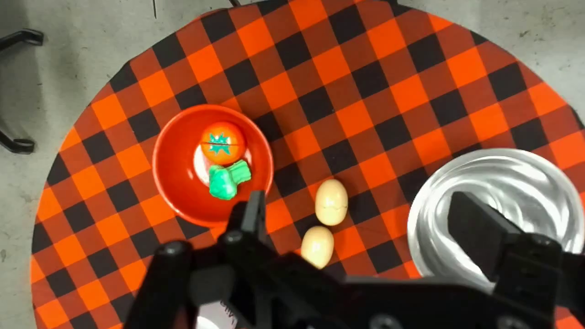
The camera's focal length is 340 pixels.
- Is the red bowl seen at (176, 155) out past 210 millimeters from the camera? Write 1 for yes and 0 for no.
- 1
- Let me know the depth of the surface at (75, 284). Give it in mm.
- About 533 millimeters.
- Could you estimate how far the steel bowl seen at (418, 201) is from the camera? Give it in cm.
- About 39.7 centimeters.
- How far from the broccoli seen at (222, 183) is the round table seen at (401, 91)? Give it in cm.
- About 27.1 centimeters.
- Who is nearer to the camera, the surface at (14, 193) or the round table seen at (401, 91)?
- The round table seen at (401, 91).
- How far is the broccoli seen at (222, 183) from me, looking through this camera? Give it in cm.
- About 43.4 centimeters.
